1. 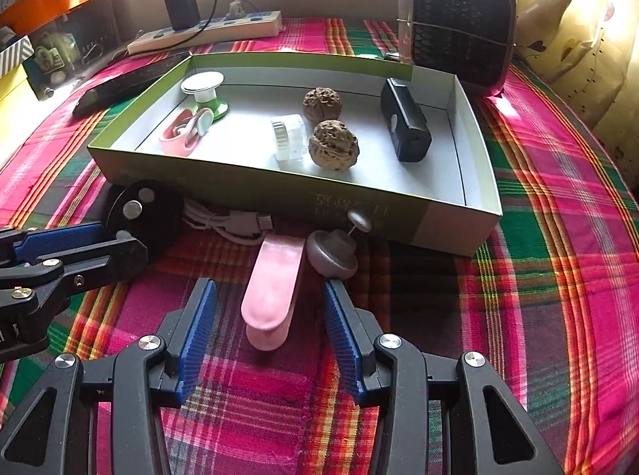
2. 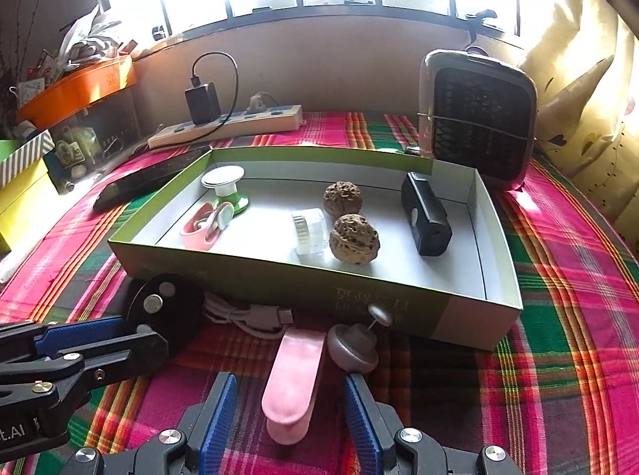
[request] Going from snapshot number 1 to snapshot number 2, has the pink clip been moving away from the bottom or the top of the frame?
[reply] the top
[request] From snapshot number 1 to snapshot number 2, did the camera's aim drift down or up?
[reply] up
